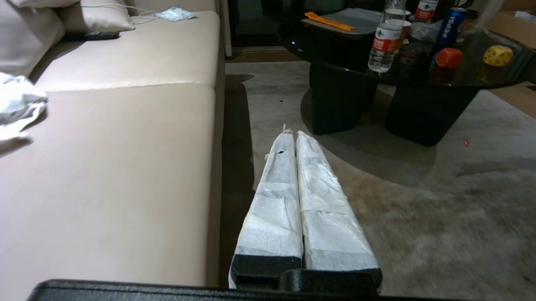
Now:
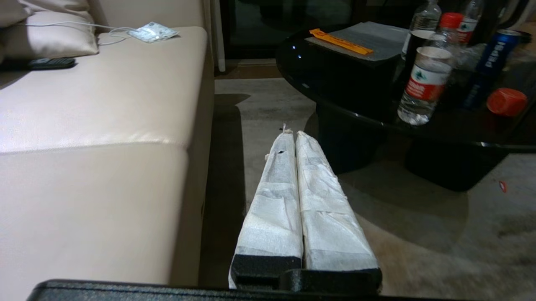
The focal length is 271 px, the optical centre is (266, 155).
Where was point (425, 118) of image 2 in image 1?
[387, 67]
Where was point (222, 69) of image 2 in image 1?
[229, 54]
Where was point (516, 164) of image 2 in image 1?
[479, 127]
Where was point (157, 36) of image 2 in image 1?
[180, 17]
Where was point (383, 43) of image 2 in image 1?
[366, 23]
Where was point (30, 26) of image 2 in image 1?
[83, 6]
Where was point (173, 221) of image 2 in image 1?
[211, 120]
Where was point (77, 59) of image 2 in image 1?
[120, 33]
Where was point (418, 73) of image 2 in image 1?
[379, 32]
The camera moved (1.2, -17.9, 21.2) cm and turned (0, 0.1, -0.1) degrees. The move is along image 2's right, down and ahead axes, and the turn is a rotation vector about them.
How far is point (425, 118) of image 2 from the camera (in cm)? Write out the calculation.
Same point in image 1: (387, 67)
Lens distortion: small
Without the rotation = (387, 67) rotated by (0, -0.1, 0.1) degrees = (387, 67)
Parallax in y = 67 − 118 = -51 px
Pixels from centre = 67 − 155 = -88 px
Depth = (focal length × move down − pixels from centre × move ahead) ÷ parallax = (271 × (-17.9) − (-88) × 21.2) ÷ (-51) = (-4850.9 − (-1865.6)) ÷ (-51) = -2985.3 ÷ (-51) = 58.5 cm
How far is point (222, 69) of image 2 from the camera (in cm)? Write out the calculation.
Same point in image 1: (229, 54)
Lens distortion: small
Without the rotation = (229, 54) rotated by (0, -0.1, 0.1) degrees = (229, 54)
Parallax in y = 54 − 69 = -15 px
Pixels from centre = 54 − 155 = -101 px
Depth = (focal length × move down − pixels from centre × move ahead) ÷ parallax = (271 × (-17.9) − (-101) × 21.2) ÷ (-15) = (-4850.9 − (-2141.2)) ÷ (-15) = -2709.7 ÷ (-15) = 180.6 cm
